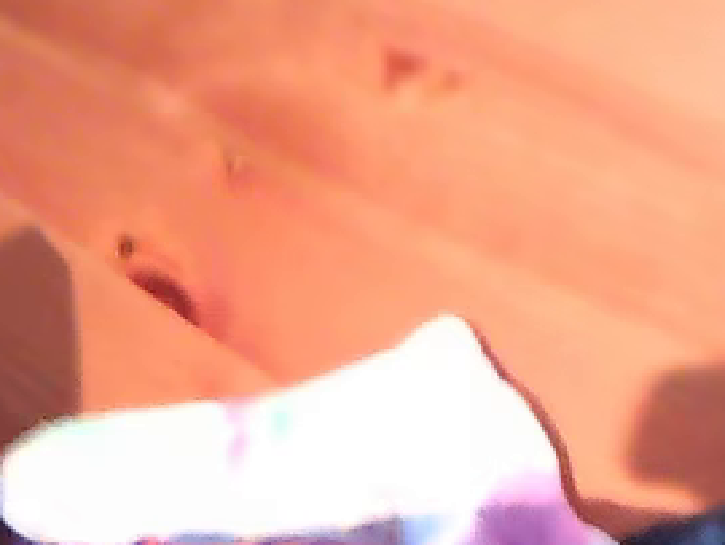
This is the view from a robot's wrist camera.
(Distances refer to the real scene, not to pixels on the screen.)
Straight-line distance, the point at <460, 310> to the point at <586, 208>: 0.04 m.
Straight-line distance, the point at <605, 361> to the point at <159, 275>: 0.14 m.
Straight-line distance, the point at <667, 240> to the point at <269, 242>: 0.11 m.
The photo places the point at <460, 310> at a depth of 0.30 m.
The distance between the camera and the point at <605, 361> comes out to 0.28 m.
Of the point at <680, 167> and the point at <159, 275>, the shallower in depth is the point at <680, 167>.
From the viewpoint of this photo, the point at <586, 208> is 0.30 m away.
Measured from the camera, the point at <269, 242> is 0.34 m away.
